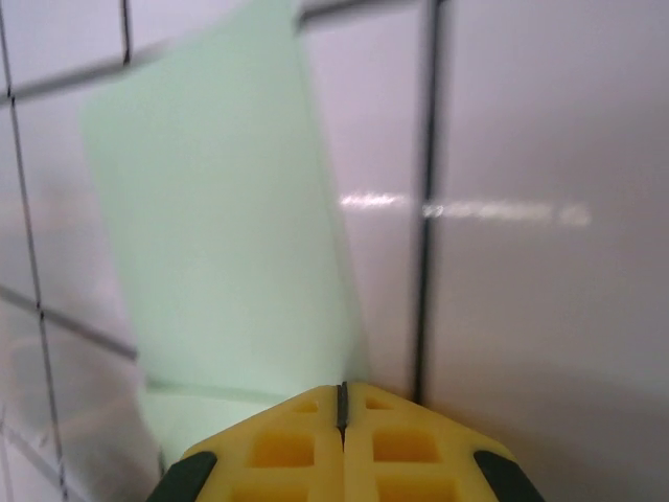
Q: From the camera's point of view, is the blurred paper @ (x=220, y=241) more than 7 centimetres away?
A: Yes.
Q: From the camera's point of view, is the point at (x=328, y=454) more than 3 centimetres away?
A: Yes.
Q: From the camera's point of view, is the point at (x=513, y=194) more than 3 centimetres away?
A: Yes.
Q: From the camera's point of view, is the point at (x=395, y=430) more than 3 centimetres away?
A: Yes.
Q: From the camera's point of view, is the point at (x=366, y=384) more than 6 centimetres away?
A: Yes.
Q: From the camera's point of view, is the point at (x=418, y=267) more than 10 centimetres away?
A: No.
